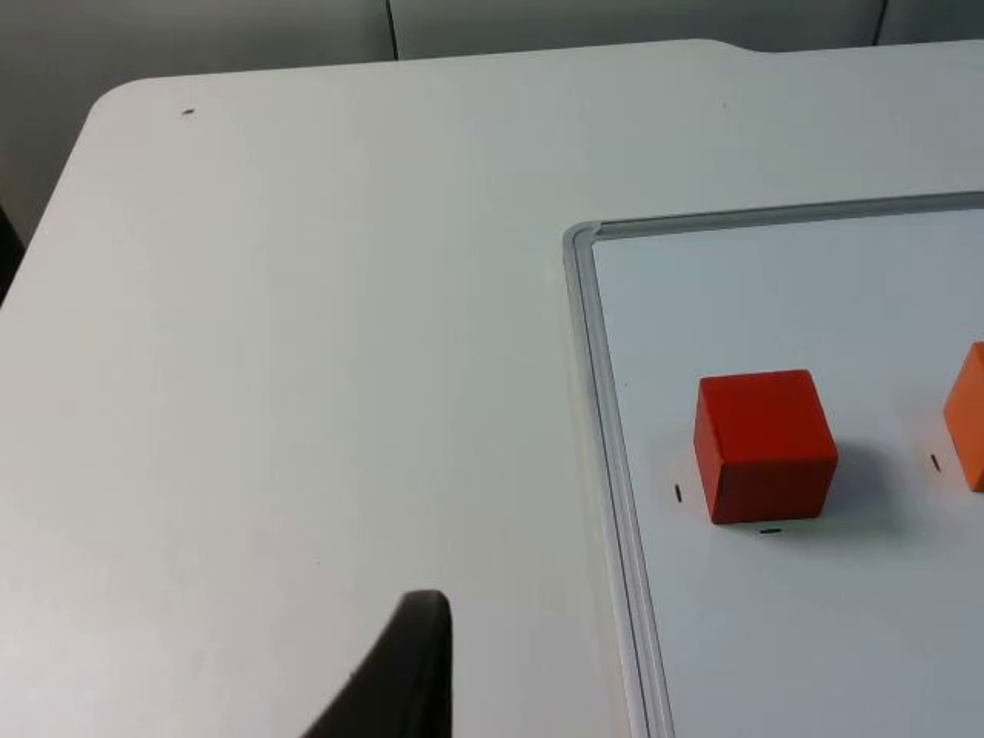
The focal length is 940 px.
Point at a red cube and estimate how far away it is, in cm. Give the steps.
Location: (766, 446)
Edges: (759, 372), (771, 519)
Size in pixels = √((771 − 759)² + (519 − 372)²) = 147 px
True size ≈ 6.8 cm
Depth = focal length × true size ÷ size in pixels = 940 × 6.8 ÷ 147 = 43.5 cm
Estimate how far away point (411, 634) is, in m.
0.100
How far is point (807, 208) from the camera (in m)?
0.593
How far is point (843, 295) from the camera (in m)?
0.541
